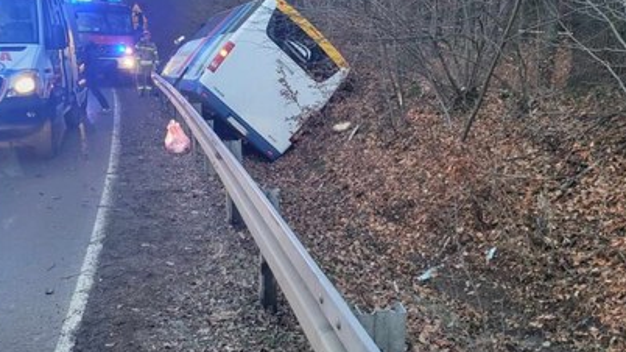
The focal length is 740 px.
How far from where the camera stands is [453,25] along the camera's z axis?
344 inches

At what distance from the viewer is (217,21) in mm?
14263

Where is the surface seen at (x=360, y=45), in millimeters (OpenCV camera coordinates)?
(653, -1796, 10232)

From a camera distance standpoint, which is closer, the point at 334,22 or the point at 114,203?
the point at 114,203

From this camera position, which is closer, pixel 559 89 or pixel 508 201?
pixel 508 201

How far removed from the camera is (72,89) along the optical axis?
1319 cm

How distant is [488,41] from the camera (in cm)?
847

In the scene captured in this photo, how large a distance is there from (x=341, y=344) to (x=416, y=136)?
6.22 m

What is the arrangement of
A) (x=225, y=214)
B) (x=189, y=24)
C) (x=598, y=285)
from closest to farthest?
(x=598, y=285) → (x=225, y=214) → (x=189, y=24)

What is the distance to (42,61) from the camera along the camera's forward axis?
10702 millimetres

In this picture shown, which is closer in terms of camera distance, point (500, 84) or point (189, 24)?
point (500, 84)

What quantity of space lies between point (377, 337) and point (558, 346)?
6.62 feet

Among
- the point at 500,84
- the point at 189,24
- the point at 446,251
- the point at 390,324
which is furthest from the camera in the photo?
the point at 189,24

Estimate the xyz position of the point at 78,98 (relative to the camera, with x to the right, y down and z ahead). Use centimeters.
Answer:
(-452, -149, 1407)

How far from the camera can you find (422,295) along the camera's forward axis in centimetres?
541

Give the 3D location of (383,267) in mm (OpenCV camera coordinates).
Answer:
(583, 753, 6074)

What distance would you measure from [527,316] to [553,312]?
0.18 m

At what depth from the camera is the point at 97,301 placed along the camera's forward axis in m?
5.41

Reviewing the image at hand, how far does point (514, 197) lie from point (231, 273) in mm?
2566

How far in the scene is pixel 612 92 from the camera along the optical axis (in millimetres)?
7506

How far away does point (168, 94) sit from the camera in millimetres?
13517

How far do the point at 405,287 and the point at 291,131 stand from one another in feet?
17.4

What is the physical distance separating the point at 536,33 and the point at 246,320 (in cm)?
487
